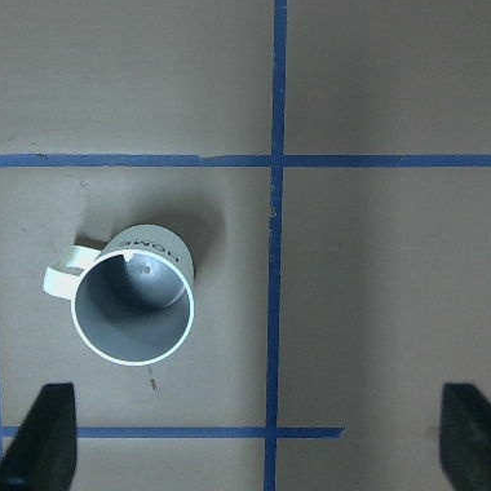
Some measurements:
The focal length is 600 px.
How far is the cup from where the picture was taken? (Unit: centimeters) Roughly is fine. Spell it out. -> Fifty-one centimetres.
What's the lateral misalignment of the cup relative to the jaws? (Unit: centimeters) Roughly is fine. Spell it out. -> Eight centimetres to the left.
